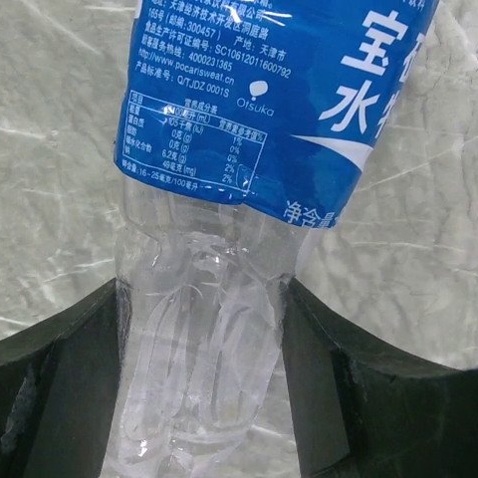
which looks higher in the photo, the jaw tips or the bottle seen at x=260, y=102 the bottle seen at x=260, y=102
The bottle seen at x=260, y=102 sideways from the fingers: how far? right 0.6 inches
